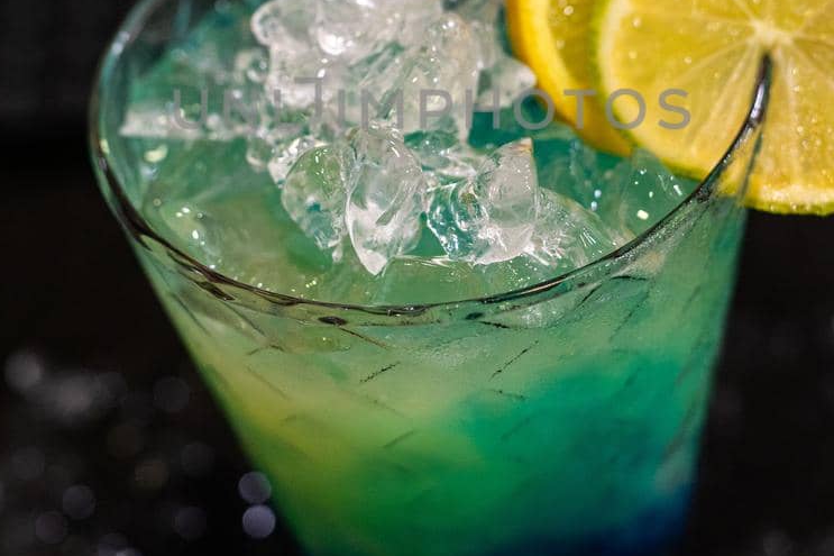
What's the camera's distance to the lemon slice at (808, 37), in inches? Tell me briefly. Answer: Maybe 14.7 inches.
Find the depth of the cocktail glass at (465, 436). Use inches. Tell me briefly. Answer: Around 14.6 inches.
